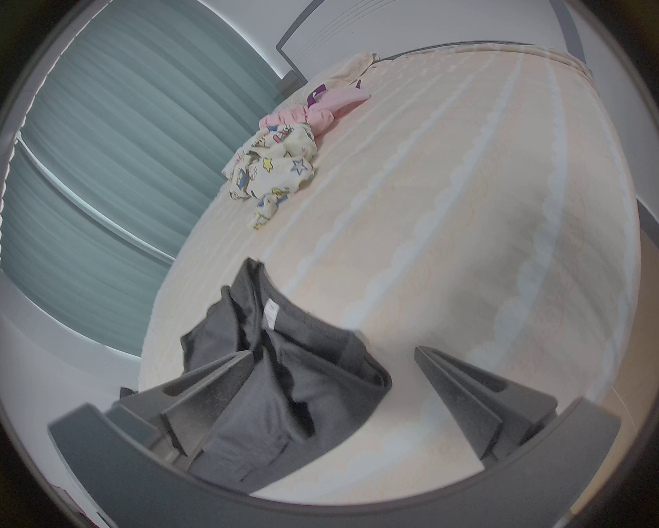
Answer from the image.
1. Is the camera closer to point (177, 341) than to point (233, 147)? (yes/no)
yes
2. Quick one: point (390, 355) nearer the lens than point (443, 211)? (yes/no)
yes
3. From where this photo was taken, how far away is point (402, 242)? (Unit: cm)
That's 12.6 centimetres.
